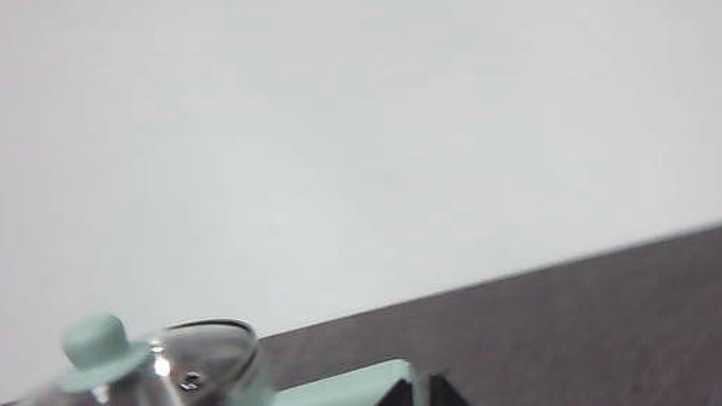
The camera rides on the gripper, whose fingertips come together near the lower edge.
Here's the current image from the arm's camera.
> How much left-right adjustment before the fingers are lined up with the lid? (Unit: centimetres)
14.5 to the left
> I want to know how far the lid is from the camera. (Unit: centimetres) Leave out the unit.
33.2
